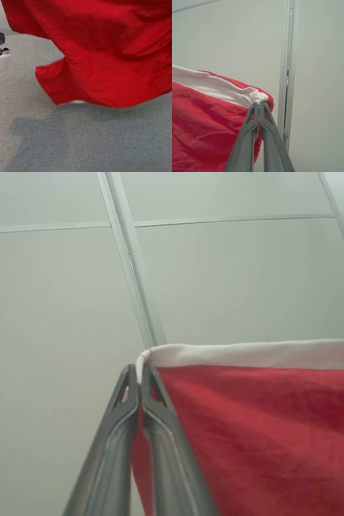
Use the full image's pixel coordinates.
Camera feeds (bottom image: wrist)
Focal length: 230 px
Input: What's nearer the camera in this picture, point <300, 238> or point <52, 405>?
Output: point <52, 405>
Input: Order point <41, 305> and point <264, 261> by distance to the camera: which is closest?
Output: point <41, 305>
Input: distance point <264, 261> and point <41, 305>
Answer in cm. Just the number.
Output: 78.8
Input: For this image, determine the depth of point <106, 270>. Answer in cm. Just the number.
Output: 67.0
Input: Tell me the distance from the camera to point <102, 256>. Answer in cm. Just the number.
Output: 67.6
